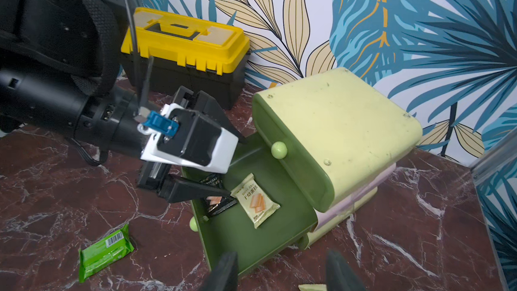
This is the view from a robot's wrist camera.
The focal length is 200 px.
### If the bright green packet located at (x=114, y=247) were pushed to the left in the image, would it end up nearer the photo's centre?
No.

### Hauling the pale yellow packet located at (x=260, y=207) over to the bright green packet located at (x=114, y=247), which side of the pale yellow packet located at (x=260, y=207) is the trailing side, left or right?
Right.

